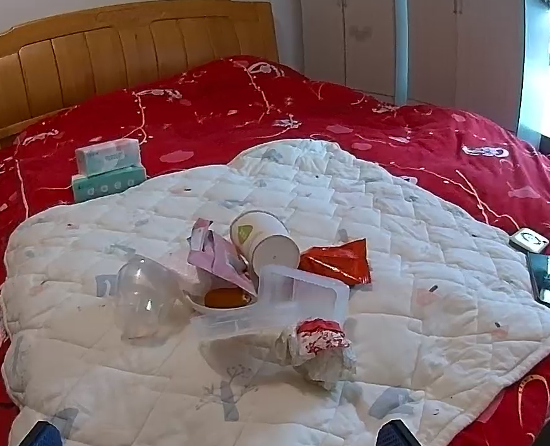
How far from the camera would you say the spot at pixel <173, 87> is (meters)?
1.735 meters from the camera.
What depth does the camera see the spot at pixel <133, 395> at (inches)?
It's about 10.7 inches away.
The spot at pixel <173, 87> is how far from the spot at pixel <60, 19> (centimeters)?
~69.7 centimeters
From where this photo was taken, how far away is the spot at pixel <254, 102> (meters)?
1.666 meters, roughly.
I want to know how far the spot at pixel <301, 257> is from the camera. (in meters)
About 0.428 meters from the camera.
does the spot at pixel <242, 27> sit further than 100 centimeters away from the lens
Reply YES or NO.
YES
